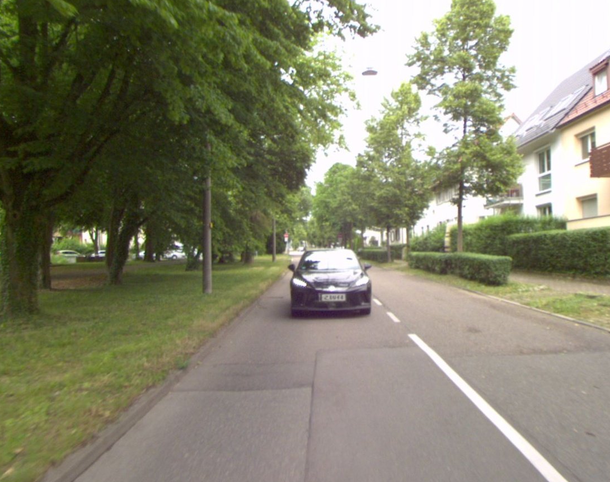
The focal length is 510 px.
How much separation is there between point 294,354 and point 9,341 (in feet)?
17.8

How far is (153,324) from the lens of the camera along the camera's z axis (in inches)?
418

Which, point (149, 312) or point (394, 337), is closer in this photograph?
point (394, 337)

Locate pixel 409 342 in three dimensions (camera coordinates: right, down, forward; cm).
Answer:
(182, 171, 846)

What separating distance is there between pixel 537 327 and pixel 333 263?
601 cm

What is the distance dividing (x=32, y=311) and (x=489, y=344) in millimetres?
9112

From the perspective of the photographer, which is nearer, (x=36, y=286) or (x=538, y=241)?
(x=36, y=286)

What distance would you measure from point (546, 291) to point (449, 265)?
738cm

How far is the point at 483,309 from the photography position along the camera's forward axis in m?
12.1

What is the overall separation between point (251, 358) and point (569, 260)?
47.1 ft

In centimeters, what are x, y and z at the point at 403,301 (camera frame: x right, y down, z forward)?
(290, 173, 1428)

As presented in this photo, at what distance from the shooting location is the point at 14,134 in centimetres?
1018

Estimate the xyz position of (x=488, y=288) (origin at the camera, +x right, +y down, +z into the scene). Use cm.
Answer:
(603, 154, 1607)

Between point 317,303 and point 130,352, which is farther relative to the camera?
point 317,303

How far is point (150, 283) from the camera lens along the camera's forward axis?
24.0 m

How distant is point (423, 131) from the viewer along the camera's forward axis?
30.3m

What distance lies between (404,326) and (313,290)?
2043mm

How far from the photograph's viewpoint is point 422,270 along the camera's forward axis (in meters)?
26.1

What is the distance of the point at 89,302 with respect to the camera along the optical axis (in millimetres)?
16246

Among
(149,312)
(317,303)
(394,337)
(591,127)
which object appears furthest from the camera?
(591,127)

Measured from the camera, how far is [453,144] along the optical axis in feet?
66.1

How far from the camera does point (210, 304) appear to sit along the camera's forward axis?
1379cm

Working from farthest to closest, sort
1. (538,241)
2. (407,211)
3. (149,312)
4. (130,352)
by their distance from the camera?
1. (407,211)
2. (538,241)
3. (149,312)
4. (130,352)
